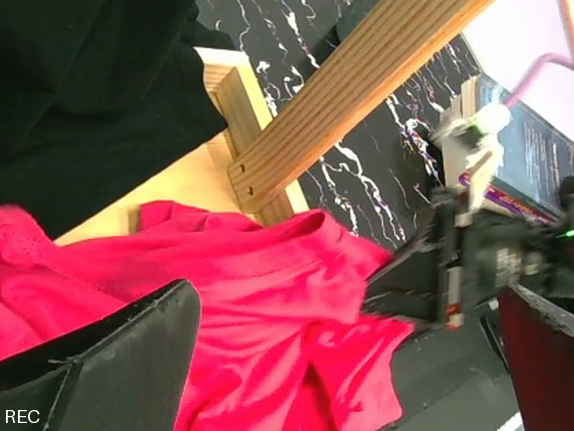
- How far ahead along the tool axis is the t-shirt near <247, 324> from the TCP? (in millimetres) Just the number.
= 88
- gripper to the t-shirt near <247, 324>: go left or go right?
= left
